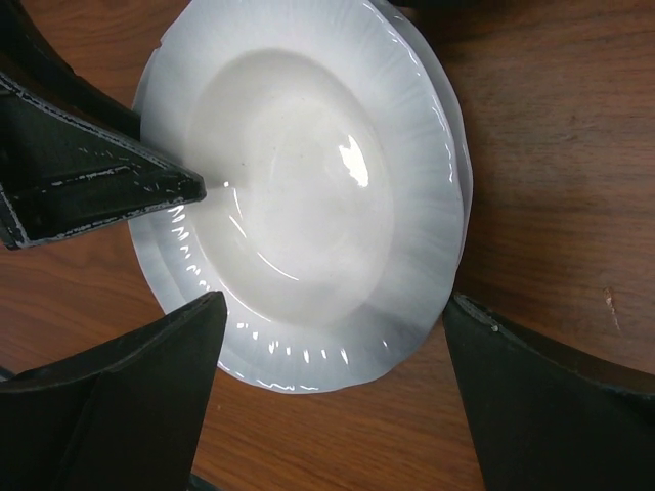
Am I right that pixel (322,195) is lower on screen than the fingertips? No.
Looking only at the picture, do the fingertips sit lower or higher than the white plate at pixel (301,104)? The fingertips are lower in the picture.
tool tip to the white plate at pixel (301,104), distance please That's about 10.0 cm.
